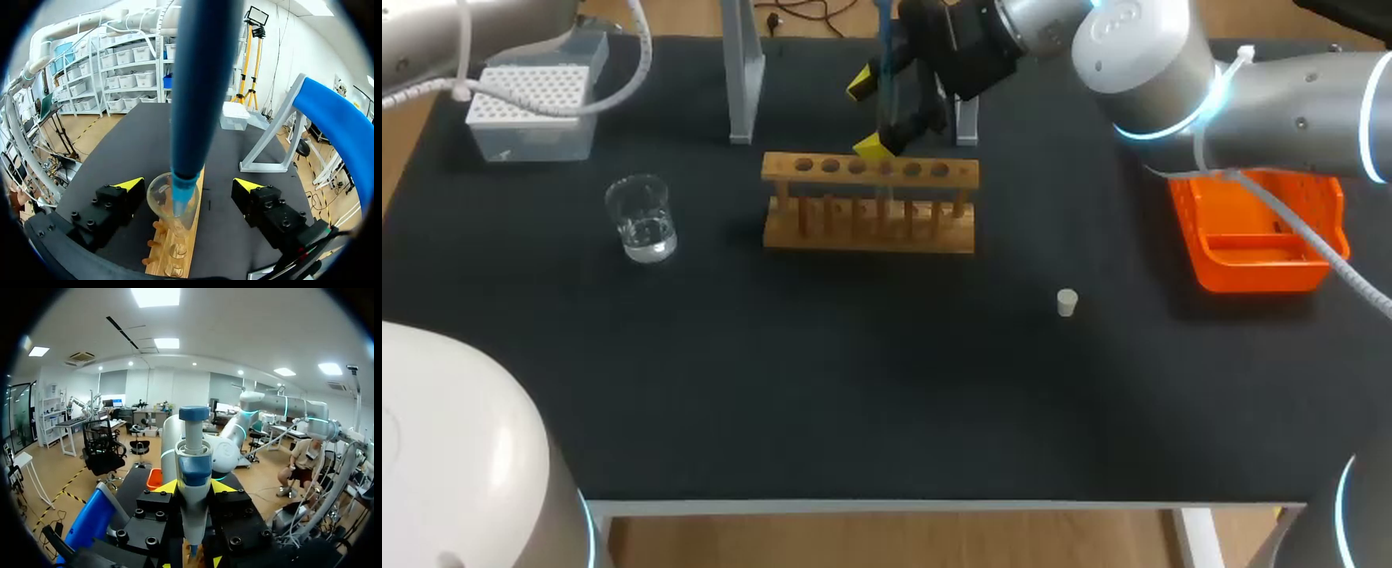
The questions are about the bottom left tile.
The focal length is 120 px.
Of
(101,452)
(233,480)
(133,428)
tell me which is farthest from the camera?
(133,428)

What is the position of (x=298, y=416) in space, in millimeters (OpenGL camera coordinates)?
(509, 82, -429)

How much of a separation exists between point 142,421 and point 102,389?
4.070 meters

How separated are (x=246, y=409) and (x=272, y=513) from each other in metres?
1.088

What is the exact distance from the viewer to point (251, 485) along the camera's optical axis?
1.779 metres

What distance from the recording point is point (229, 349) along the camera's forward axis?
2542 millimetres

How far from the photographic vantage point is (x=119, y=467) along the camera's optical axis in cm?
122.8

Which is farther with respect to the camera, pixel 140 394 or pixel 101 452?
pixel 140 394

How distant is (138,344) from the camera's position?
2.327 m

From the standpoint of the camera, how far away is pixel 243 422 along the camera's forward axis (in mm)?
528

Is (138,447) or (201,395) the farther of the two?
(201,395)

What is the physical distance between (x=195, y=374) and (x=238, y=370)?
1.817 m

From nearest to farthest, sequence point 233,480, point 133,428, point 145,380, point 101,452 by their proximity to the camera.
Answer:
1. point 233,480
2. point 101,452
3. point 133,428
4. point 145,380

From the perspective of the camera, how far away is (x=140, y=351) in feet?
9.429

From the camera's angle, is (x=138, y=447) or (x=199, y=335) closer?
(x=138, y=447)

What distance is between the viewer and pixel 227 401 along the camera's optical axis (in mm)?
5462

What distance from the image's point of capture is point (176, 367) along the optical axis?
4.520m

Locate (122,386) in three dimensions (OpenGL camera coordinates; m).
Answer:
(-3.172, 2.119, -4.675)

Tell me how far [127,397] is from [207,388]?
3.590 meters

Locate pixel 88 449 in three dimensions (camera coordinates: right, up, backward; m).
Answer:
(-1.286, -0.195, -1.135)

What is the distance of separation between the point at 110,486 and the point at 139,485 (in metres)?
1.266

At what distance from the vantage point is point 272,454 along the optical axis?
3.040m

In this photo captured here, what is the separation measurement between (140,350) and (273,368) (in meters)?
4.199
